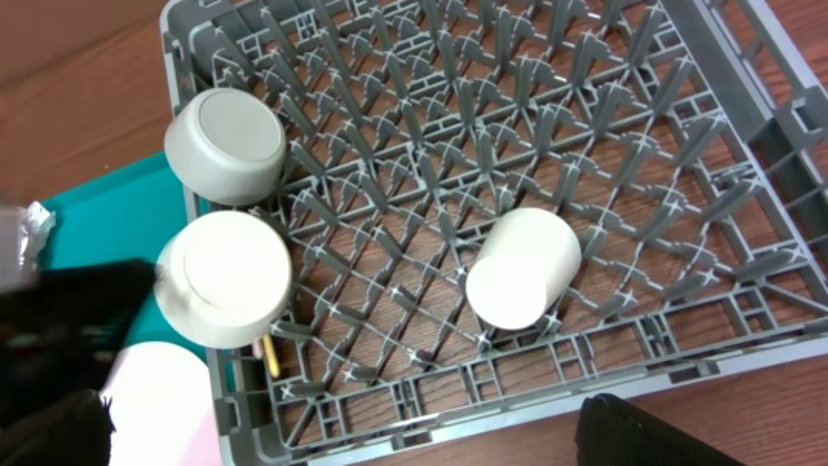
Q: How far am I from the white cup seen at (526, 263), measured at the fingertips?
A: Approximately 28 centimetres.
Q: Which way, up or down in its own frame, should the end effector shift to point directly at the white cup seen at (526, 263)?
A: Down.
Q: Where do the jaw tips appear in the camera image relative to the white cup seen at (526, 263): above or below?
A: Below.
